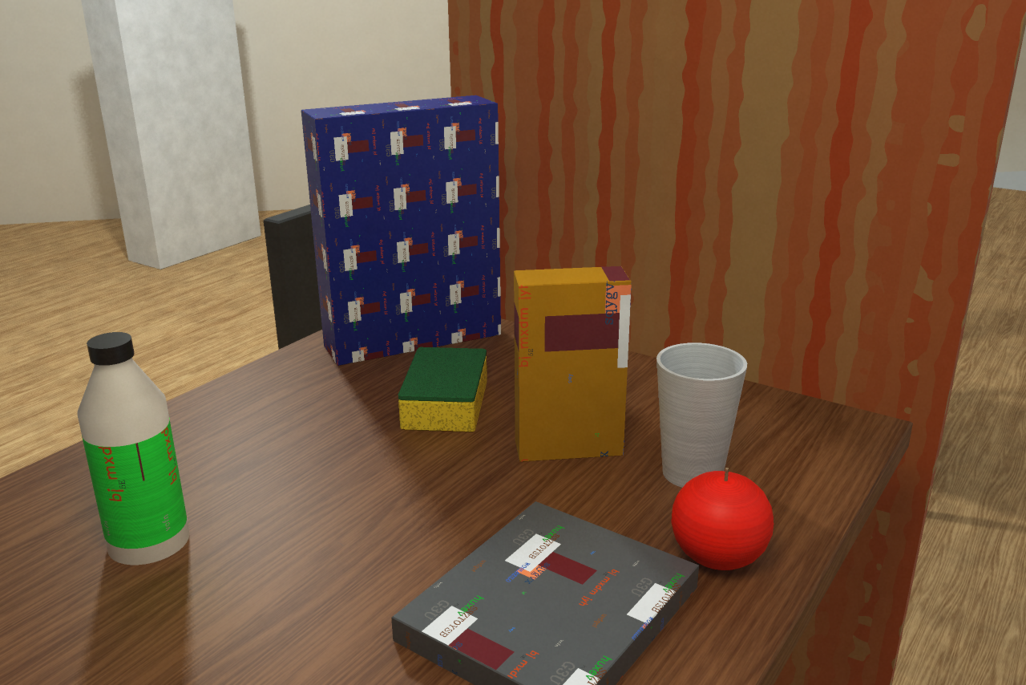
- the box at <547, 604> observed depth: 640 millimetres
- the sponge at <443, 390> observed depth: 899 millimetres
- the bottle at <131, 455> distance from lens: 682 millimetres
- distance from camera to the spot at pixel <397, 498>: 799 millimetres
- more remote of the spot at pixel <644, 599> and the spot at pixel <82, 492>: The spot at pixel <82, 492>
